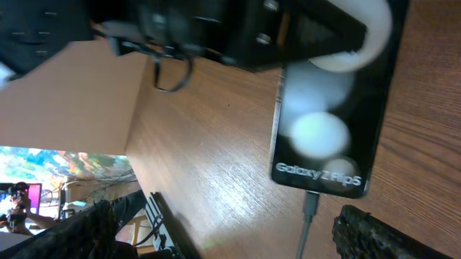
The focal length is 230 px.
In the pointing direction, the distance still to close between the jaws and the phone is 9.1 centimetres.
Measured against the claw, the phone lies right.
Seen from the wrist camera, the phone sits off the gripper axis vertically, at 1.3 centimetres up.
